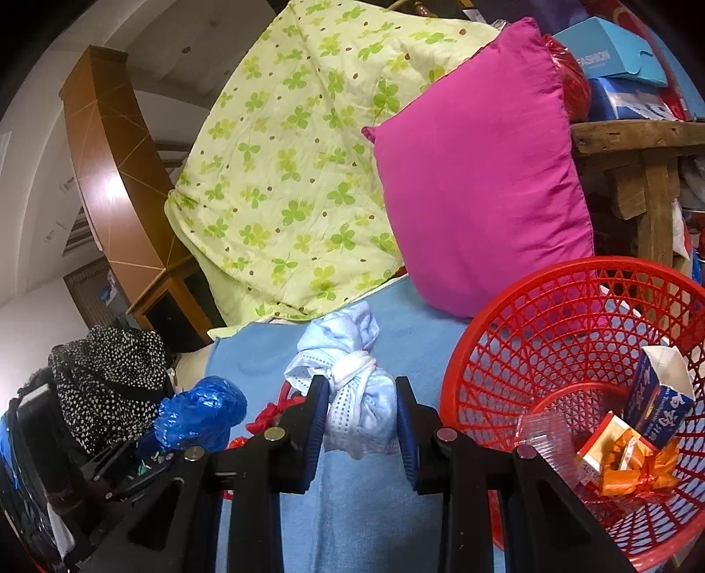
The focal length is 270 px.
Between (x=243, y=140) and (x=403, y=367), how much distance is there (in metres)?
1.12

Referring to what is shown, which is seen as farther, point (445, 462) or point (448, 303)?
point (448, 303)

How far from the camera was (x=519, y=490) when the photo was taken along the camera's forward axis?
5.0 cm

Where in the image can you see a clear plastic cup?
(547, 437)

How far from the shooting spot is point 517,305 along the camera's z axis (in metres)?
0.20

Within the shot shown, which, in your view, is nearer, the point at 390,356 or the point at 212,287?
the point at 390,356

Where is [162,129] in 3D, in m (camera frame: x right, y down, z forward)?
(-2.405, -2.233, 2.105)

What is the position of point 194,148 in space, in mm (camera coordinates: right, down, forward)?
(-782, -779, 959)

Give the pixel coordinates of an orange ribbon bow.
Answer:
(626, 463)

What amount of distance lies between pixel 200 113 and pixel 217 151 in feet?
9.22

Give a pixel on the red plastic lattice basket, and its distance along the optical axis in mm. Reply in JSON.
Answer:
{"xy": [507, 353], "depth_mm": 212}

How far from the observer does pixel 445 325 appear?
1.484 ft

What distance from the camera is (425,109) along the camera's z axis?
280 mm

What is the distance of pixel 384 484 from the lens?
0.26 m

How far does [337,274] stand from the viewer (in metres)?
0.94

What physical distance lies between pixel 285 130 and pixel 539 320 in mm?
1112

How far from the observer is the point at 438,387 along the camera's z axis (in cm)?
34.6

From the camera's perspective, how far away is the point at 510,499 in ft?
0.17

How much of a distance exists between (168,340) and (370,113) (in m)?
1.34

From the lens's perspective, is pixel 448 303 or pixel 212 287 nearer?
pixel 448 303
